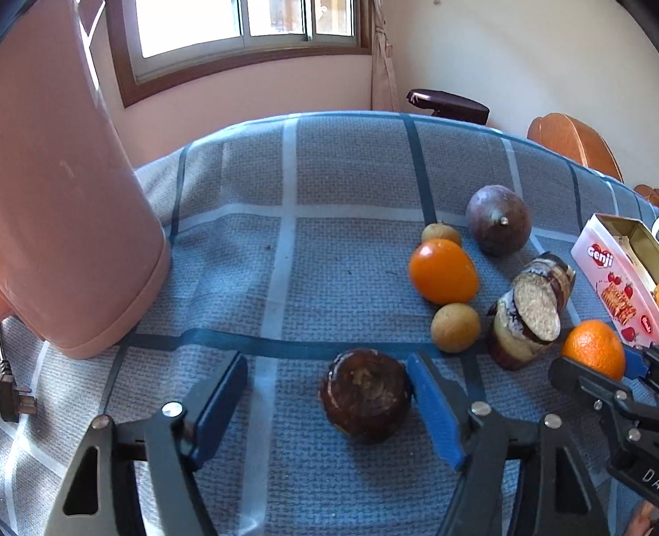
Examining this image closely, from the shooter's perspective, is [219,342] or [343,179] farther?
[343,179]

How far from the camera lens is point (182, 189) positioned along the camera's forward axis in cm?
20.7

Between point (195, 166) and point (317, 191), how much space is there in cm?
11.4

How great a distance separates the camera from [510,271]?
0.167 m

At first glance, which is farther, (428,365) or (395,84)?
(395,84)

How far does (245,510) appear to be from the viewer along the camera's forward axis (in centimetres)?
7.1

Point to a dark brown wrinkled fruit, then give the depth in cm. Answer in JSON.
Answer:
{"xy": [365, 395], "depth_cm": 9.2}

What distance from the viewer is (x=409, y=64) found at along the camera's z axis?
1.765 meters

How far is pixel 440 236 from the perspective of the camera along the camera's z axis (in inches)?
6.31

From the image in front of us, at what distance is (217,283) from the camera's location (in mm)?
154

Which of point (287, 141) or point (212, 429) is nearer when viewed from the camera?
point (212, 429)

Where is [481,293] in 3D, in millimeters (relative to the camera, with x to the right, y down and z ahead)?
(98, 15, 154)

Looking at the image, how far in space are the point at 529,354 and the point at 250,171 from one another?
0.225m

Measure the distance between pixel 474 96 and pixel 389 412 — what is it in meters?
2.514

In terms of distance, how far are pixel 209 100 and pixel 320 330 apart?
1069mm

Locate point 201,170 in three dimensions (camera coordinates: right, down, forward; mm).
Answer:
(-110, -86, 204)

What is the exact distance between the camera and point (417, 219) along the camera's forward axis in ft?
0.628

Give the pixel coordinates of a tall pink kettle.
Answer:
(55, 212)

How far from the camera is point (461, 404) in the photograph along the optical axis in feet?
0.238
